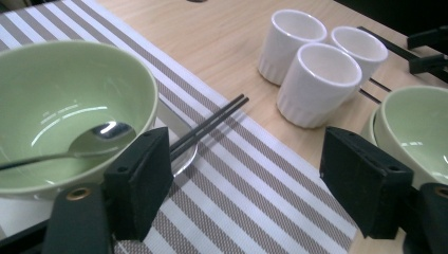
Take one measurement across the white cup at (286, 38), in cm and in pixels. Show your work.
Actual size ≈ 8.4 cm
Edges: (258, 68), (309, 15)
Size in pixels = √((309 − 258)² + (68 − 15)²) = 74 px
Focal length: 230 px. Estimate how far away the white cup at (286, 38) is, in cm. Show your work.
Distance from the camera = focal length × actual size ÷ size in pixels = 230 × 8.4 ÷ 74 = 26.1 cm
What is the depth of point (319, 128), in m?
0.256
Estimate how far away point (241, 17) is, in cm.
37.4
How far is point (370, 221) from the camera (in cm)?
7.0
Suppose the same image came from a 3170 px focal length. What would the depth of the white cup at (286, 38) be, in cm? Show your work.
Distance from the camera = focal length × actual size ÷ size in pixels = 3170 × 8.4 ÷ 74 = 359.8 cm
